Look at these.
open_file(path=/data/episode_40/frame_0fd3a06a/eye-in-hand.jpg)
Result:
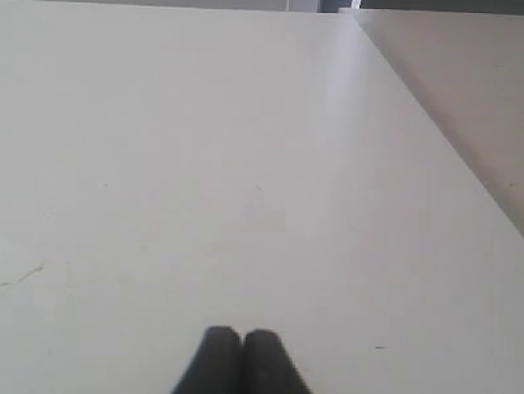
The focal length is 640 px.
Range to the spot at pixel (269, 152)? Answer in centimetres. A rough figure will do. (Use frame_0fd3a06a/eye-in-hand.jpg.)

48

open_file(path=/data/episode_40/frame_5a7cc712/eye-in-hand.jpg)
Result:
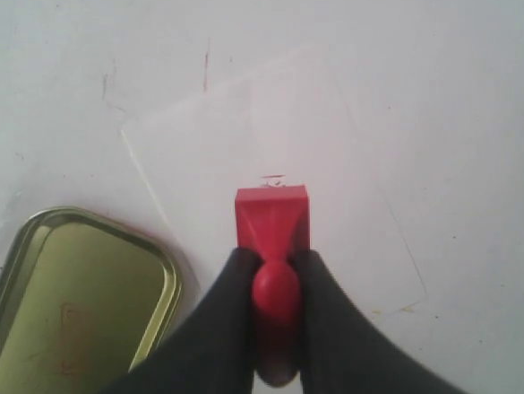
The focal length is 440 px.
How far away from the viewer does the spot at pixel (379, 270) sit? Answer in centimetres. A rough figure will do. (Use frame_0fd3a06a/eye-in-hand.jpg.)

38

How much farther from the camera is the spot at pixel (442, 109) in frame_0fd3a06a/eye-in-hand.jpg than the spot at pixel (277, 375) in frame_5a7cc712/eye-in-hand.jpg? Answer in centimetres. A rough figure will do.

49

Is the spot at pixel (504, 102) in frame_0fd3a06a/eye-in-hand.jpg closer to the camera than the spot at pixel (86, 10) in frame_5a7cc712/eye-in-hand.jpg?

No.

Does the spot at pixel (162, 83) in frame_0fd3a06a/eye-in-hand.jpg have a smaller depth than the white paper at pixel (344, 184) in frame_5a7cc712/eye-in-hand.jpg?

No.

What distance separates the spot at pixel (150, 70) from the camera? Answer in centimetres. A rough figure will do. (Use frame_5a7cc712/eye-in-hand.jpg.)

21

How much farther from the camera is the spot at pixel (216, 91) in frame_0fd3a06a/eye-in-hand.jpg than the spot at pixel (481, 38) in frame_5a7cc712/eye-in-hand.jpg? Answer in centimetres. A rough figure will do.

34

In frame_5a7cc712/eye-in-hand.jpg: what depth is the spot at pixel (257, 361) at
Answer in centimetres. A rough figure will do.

10

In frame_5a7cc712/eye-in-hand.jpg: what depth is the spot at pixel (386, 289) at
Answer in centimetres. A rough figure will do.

23

